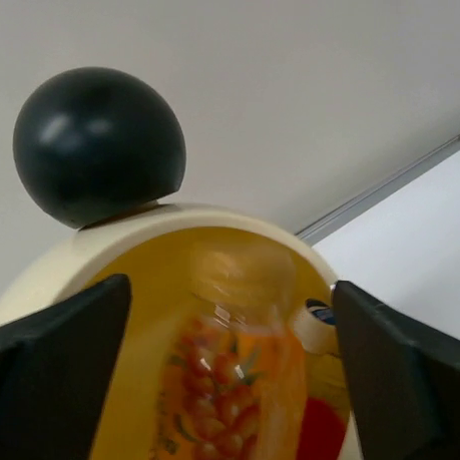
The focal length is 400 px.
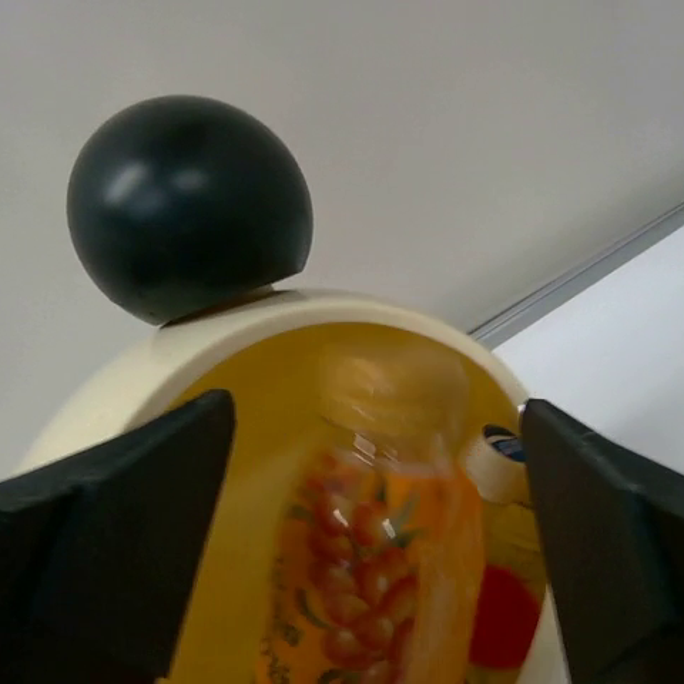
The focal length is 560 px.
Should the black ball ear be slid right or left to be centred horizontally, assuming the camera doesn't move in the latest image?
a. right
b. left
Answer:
a.
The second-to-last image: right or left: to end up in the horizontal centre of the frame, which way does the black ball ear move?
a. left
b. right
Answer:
b.
